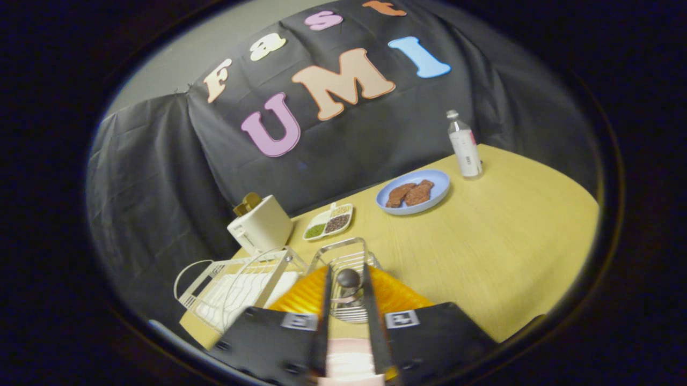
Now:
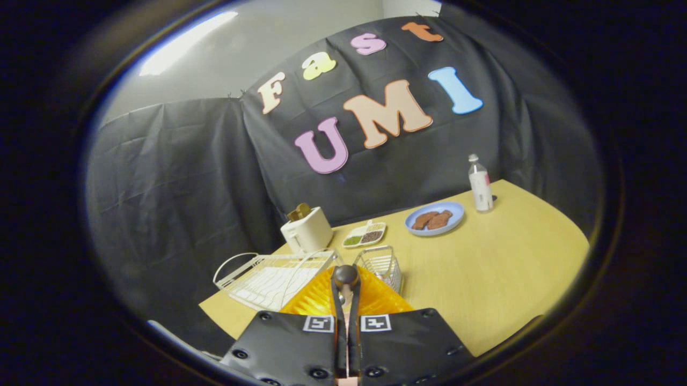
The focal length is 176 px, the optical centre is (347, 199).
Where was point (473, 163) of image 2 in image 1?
[452, 119]
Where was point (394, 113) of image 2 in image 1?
[350, 81]
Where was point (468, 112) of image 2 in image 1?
[435, 76]
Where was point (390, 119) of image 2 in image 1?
[346, 86]
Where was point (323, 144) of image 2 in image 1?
[272, 124]
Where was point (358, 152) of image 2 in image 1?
[311, 127]
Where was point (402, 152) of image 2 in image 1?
[363, 122]
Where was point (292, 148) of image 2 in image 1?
[238, 134]
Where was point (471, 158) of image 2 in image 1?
[450, 115]
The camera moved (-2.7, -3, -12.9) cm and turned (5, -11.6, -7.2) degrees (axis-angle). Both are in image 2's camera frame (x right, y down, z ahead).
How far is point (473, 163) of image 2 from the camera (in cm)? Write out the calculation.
Match in image 1: (452, 119)
Lens distortion: too large to triangulate
Depth by eye ~ 41.4 cm
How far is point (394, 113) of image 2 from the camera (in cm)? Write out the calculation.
Match in image 1: (350, 81)
Lens distortion: too large to triangulate
Depth by eye ~ 72.9 cm
